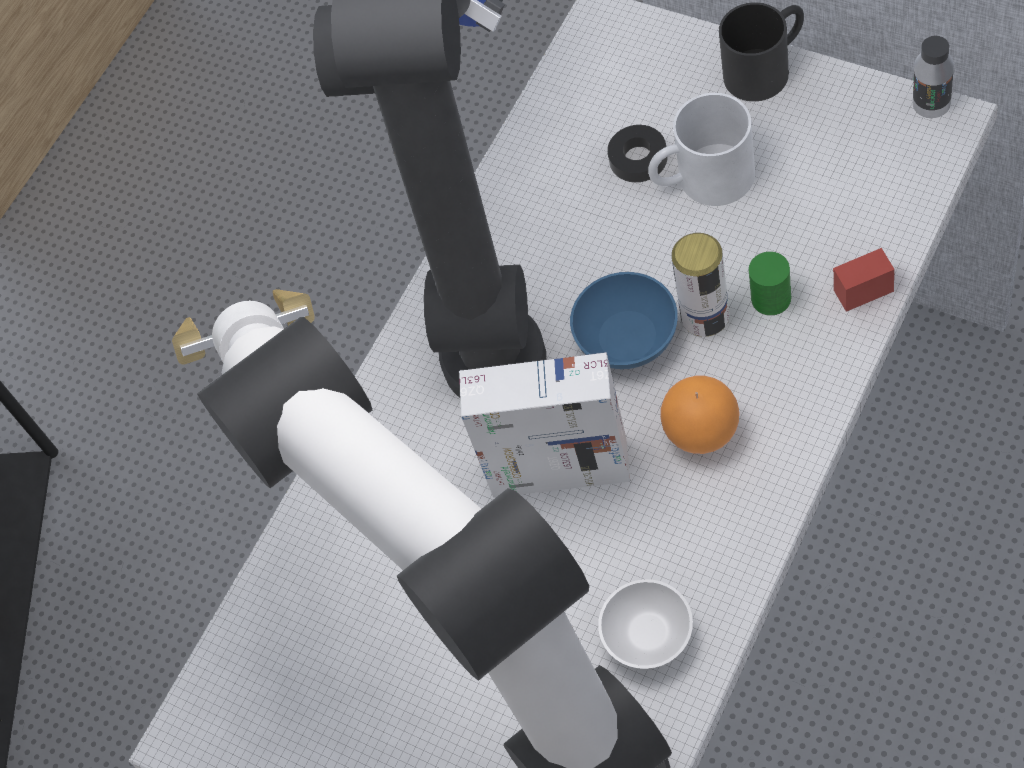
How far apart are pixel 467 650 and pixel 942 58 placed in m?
0.968

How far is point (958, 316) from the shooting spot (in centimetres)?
281.5

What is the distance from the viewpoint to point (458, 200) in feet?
5.719

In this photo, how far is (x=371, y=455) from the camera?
1.514 m

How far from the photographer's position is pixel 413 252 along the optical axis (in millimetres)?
3034

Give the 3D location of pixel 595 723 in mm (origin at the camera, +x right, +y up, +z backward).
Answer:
(72, -293, -1586)

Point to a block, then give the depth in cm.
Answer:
(863, 279), 195.7 cm

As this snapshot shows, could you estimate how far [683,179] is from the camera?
6.821 ft

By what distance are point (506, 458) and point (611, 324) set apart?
0.238 m

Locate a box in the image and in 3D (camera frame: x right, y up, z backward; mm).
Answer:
[545, 424], at (33, -40, -1815)

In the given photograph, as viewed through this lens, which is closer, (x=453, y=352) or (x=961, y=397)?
(x=453, y=352)

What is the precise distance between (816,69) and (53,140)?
5.282 feet

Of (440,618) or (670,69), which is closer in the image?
(440,618)

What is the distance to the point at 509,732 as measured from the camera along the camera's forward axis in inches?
71.98

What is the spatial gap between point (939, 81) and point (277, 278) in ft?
4.402

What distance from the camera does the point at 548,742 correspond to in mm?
1586

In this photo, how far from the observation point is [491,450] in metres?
1.858

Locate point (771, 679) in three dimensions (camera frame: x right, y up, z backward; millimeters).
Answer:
(365, -416, -2591)

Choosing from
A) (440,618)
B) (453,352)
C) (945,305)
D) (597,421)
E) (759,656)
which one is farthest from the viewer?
(945,305)
